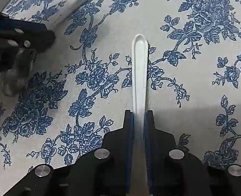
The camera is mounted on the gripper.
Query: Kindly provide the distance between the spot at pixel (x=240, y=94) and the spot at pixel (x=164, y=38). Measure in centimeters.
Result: roughly 8.1 cm
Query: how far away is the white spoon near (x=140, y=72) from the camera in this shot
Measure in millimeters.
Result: roughly 146 mm
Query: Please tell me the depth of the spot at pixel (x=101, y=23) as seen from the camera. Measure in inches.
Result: roughly 7.0 in
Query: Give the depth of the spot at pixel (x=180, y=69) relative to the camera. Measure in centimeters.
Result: roughly 14.5 cm
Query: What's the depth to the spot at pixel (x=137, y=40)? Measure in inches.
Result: roughly 6.3 in
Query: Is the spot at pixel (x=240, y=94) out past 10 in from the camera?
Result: nope
